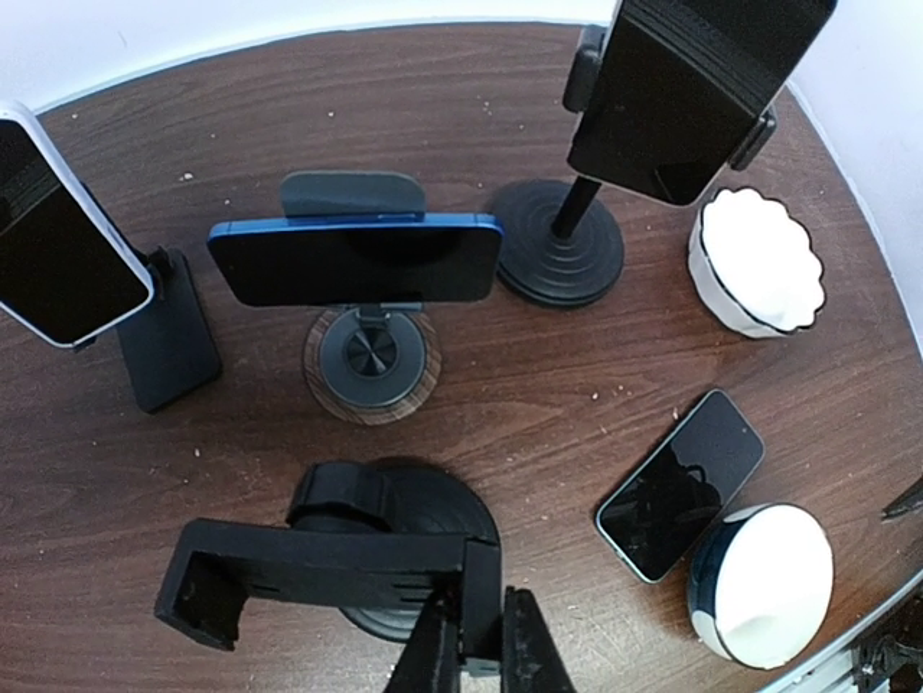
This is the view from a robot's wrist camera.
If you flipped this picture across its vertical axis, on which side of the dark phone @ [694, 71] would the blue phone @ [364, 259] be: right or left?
Right.
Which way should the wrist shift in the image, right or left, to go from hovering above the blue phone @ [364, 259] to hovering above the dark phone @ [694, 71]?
Right.
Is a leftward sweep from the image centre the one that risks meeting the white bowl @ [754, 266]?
No.
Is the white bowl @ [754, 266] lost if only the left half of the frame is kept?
Yes.
